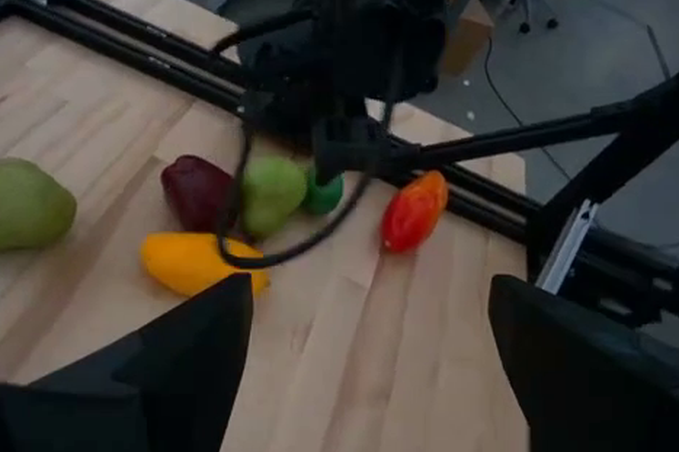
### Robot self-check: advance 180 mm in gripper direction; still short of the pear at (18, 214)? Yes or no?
yes

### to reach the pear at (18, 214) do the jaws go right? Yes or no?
no

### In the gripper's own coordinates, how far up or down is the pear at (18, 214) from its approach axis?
down: 68 mm

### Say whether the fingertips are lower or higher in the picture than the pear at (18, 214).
lower

